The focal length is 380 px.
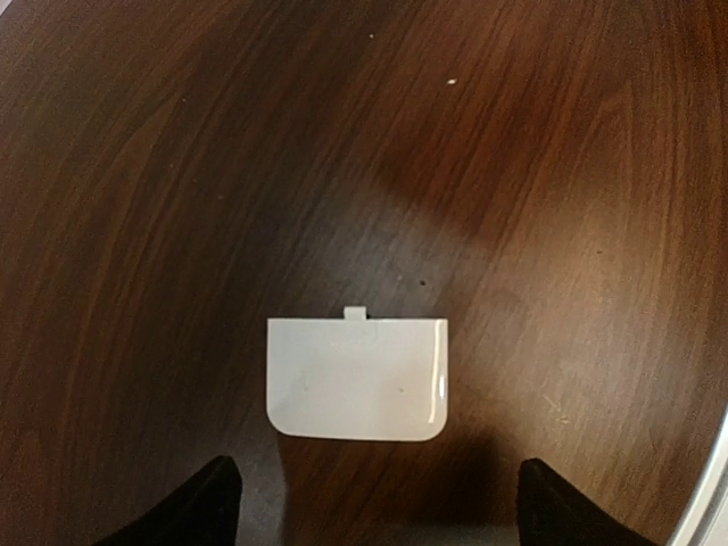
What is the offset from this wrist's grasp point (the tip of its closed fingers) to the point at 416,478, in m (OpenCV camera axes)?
(0.013, 0.009, 0.018)

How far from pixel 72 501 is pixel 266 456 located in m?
0.113

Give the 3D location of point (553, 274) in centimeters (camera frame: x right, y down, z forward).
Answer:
(6.0, -0.3, 11.8)

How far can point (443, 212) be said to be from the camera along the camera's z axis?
0.125 m

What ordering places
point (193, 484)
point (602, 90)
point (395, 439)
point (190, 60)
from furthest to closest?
1. point (190, 60)
2. point (602, 90)
3. point (395, 439)
4. point (193, 484)

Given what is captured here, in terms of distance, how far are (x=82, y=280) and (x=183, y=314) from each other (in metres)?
0.062

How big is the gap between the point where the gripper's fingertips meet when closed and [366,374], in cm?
3.1

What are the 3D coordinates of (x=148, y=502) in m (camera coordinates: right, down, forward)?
(-0.090, 0.087, 0.118)

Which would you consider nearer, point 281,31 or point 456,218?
point 456,218

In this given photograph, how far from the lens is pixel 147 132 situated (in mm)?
145

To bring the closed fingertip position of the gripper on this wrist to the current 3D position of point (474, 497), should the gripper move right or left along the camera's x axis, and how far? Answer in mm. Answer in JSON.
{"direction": "right", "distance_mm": 32}

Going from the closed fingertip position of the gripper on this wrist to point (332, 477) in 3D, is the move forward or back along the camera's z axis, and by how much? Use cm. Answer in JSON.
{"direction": "forward", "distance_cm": 2.1}

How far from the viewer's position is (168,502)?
6.6cm

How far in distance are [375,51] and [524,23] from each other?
7.1cm

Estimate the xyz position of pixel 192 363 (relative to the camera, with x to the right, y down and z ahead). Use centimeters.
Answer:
(-6.5, 2.8, 12.5)

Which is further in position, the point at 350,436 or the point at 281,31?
the point at 281,31

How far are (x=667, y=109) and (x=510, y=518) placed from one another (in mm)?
178

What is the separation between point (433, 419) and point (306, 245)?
6.9 centimetres

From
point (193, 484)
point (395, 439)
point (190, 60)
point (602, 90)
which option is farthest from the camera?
point (190, 60)

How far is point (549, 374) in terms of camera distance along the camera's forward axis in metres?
0.112

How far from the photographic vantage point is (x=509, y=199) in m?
0.123

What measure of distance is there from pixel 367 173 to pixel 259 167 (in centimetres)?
4.1

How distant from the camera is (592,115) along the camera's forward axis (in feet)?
0.413

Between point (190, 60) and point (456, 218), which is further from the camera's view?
point (190, 60)

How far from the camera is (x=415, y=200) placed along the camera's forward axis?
0.415 ft

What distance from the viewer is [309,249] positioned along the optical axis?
0.127 metres

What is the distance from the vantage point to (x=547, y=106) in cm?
12.8
